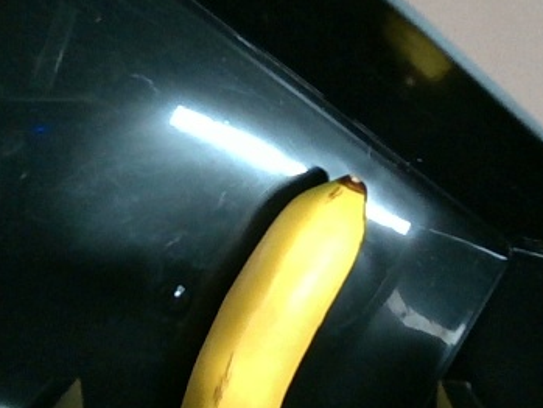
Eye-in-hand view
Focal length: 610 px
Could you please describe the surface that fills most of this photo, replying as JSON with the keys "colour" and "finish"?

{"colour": "black", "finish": "glossy"}

So how far away from us is the spot at pixel <329, 159> in this picture? Use inches.

The camera is 10.8 in from the spot at pixel <329, 159>.

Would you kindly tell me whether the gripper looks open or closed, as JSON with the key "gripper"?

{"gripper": "open"}

Compute the depth of the banana at <263, 358> in camera coordinates. Use inches.

Roughly 9.3 in from the viewpoint.

How far is it from the spot at pixel <448, 179> over to the banana at <263, 358>? Use inches.

Close to 4.7 in.

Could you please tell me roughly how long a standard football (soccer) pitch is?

About 105 metres

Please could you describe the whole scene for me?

A yellow banana lies on a shiny black surface that reflects a bright strip of light. There is a raised dark edge along the upper right, with a pale area beyond it in the corner. The tips of what seem to be the gripper's fingers show at the bottom edge of the photo.

